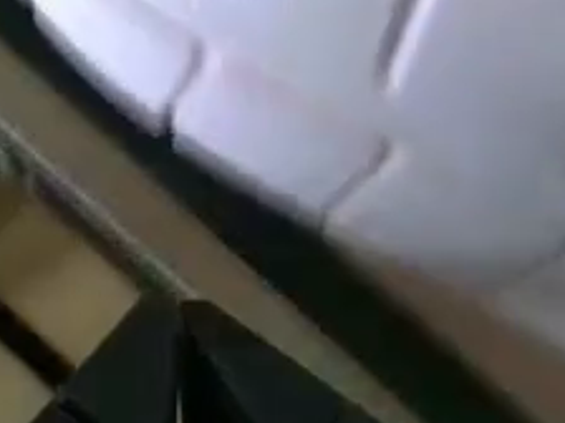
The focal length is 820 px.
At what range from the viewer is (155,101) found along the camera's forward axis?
0.369 feet

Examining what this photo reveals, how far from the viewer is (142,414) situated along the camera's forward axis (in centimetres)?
7.1

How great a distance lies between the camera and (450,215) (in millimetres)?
116

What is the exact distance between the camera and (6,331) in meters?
0.265

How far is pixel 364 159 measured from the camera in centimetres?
11.3

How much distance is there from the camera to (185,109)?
112mm

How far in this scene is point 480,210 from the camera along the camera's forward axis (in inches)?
4.52

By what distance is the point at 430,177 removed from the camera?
0.371 feet

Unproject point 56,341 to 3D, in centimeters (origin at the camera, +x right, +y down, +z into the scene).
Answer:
(-7.7, 4.4, 27.0)

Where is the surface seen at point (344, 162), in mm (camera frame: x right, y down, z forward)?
(8, -7, 113)

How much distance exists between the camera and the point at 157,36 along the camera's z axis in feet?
0.359
